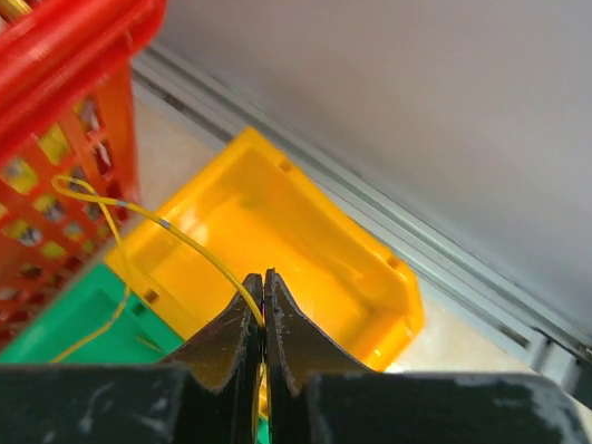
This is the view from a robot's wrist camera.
- distant one of point column 351, row 138, point column 265, row 337: point column 351, row 138
- sensor-to-point column 178, row 92 distance (cm): 38.2
- point column 341, row 337 depth (cm): 33.1
- point column 260, row 127 z distance from camera (cm): 40.2
- point column 214, row 59 z distance from camera (cm): 37.8
